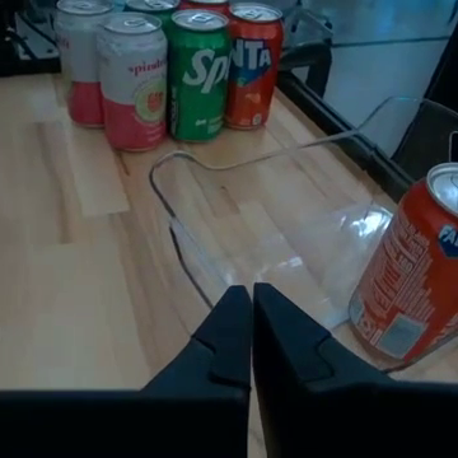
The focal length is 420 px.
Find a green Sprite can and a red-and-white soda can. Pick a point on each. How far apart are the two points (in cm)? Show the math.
Green Sprite can: pixel (200, 36), depth ≈ 37.8 cm
Red-and-white soda can: pixel (132, 43), depth ≈ 36.0 cm
Gap in the image plane ≈ 6.1 cm
Depth gap = 37.8 − 36.0 = 1.8 cm
Straight-line distance = √(gap in the image plane² + depth gap²) = √(6.1² + 1.8²) = 6.4 cm
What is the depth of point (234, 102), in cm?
45.6
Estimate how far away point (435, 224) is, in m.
0.209
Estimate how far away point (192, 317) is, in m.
0.296
